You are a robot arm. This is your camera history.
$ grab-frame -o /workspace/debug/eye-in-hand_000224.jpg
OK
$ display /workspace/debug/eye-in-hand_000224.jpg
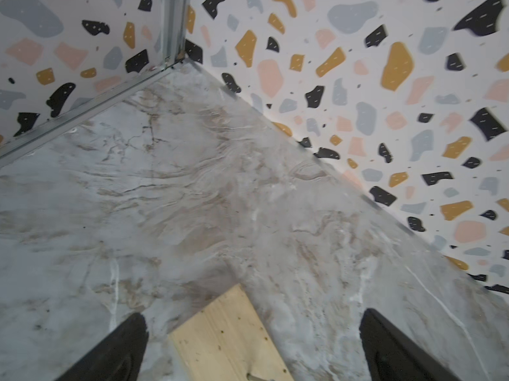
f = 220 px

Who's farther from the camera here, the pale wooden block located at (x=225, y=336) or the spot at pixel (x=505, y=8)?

The spot at pixel (x=505, y=8)

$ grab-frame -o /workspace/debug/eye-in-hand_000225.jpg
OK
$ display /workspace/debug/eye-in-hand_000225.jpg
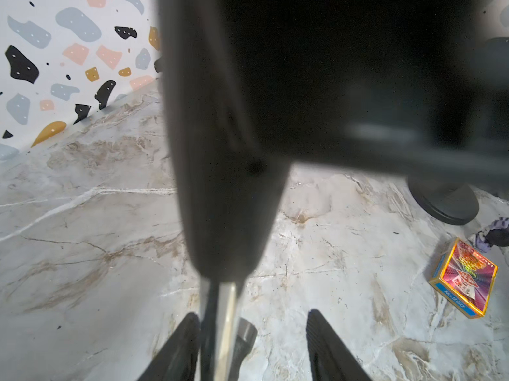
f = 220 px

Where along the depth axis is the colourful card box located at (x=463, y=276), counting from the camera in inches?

Approximately 11.6 inches

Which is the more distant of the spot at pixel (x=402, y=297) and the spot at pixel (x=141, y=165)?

The spot at pixel (x=141, y=165)

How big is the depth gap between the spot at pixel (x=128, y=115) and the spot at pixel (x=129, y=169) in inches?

Approximately 2.5 inches

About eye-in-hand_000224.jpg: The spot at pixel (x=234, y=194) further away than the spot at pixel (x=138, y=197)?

Yes

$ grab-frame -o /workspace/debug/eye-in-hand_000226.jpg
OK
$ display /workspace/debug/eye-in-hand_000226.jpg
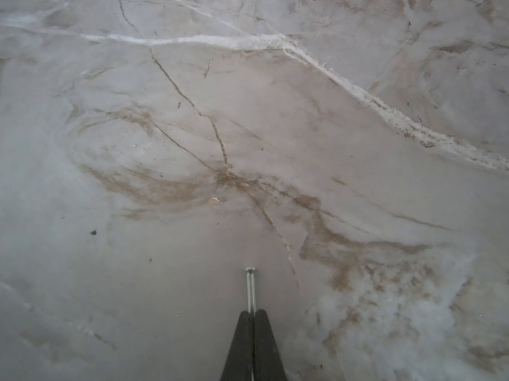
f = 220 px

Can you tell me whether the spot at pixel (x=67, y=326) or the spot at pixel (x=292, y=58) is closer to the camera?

The spot at pixel (x=67, y=326)

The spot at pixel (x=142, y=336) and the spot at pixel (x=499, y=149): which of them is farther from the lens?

The spot at pixel (x=499, y=149)

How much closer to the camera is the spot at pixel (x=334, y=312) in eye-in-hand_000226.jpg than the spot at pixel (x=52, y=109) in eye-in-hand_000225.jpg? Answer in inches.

10.3 inches

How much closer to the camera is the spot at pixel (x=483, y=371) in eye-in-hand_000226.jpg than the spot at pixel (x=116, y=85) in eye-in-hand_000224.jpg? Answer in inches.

12.4 inches

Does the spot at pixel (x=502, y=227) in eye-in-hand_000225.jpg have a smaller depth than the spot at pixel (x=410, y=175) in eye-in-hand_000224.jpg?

Yes

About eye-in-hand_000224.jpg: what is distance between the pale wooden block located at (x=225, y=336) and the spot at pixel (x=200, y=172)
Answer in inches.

Approximately 8.2 inches

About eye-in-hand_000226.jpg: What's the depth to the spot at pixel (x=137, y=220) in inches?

Approximately 4.4 inches

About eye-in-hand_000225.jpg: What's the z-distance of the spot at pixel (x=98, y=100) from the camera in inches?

Approximately 16.3 inches

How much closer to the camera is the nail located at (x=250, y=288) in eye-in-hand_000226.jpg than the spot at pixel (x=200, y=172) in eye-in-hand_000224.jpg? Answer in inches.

9.1 inches

